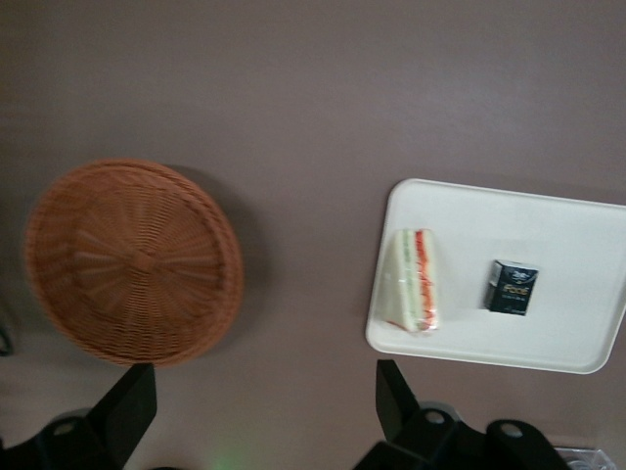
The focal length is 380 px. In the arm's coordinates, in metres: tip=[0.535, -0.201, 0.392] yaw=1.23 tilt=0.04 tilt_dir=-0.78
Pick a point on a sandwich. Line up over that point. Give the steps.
Sandwich: pixel (413, 281)
Going straight down, the gripper lands at: (310, 222)
Gap right in the image ≈ 0.150 m
Gap up in the image ≈ -0.089 m
Image right, in the arm's axes = (cos(yaw), sin(yaw)) = (cos(1.23), sin(1.23)) = (0.334, 0.942)
Image up, in the arm's axes = (-sin(yaw), cos(yaw)) = (-0.942, 0.334)
Move = gap right × image right + gap up × image up = 0.150 × (0.334, 0.942) + (-0.089) × (-0.942, 0.334) = (0.134, 0.112) m
Goal = tip + move = (0.535, -0.201) + (0.134, 0.112) = (0.669, -0.089) m
Length of the move = √(0.134² + 0.112²) = 0.175 m
Already lined up (within 0.02 m)? 0.175 ≥ 0.02, so no
